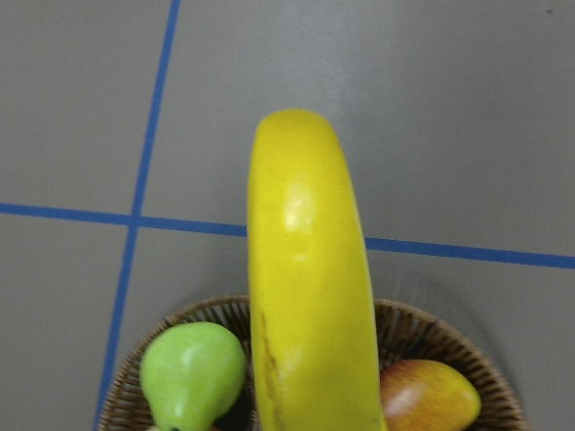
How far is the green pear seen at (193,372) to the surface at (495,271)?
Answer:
25.3 centimetres
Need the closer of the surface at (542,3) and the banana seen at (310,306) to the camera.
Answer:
the banana seen at (310,306)
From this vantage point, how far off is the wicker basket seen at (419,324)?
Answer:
33.2 centimetres
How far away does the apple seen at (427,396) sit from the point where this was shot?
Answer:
29.2 centimetres
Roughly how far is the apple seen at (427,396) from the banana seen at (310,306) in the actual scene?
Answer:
20.5 centimetres
